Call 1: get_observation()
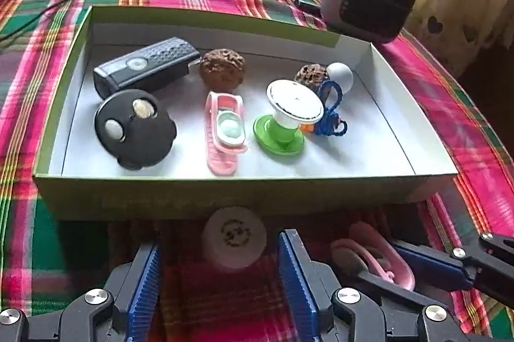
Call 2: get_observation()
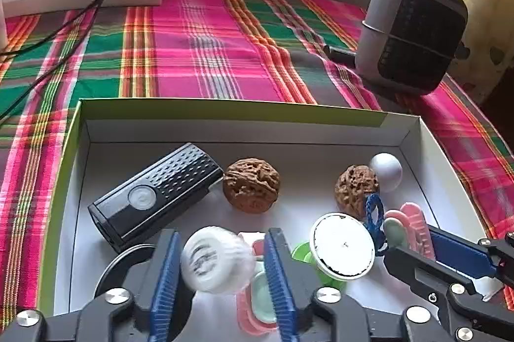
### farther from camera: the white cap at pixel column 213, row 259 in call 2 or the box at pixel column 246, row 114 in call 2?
box

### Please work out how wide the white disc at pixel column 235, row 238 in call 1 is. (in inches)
1

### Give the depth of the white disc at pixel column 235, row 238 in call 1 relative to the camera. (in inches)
5

